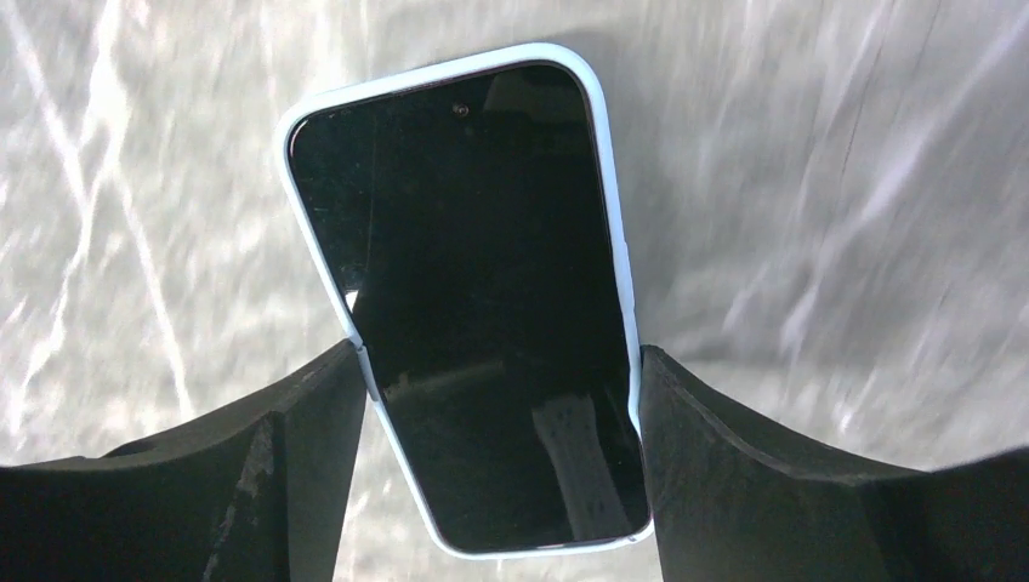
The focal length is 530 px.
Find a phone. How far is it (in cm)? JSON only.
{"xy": [448, 158], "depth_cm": 11.7}
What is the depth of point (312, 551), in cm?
10.4
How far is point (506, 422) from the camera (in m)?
0.148
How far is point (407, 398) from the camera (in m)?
0.146
